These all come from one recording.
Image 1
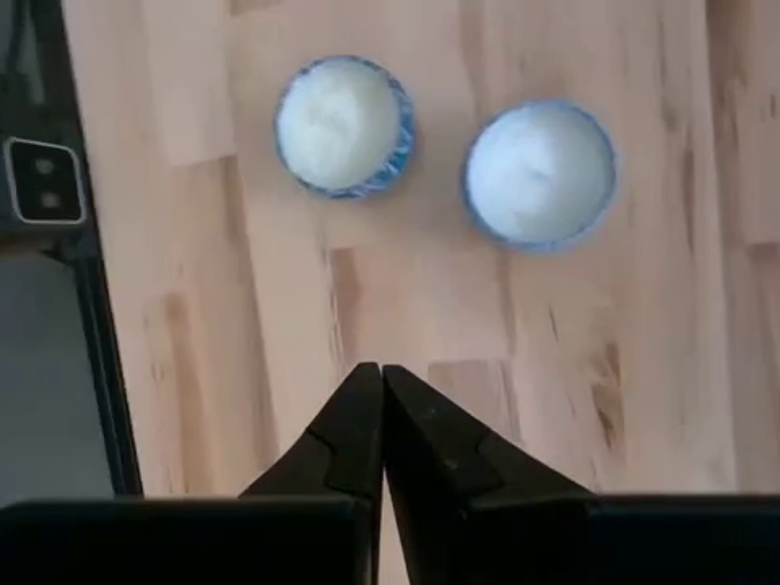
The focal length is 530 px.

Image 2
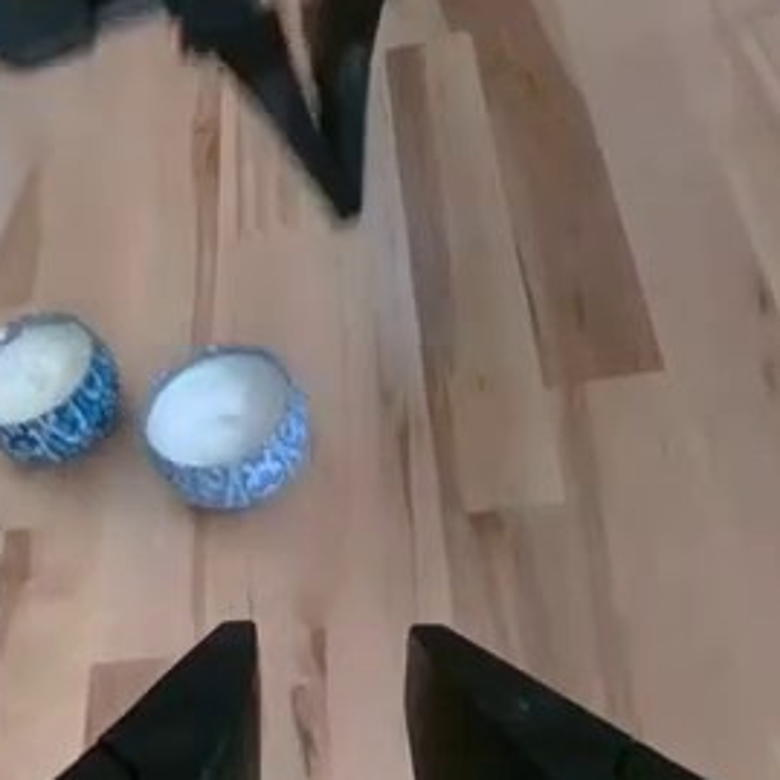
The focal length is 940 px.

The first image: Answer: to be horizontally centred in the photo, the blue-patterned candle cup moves left.
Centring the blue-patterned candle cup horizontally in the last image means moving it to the right.
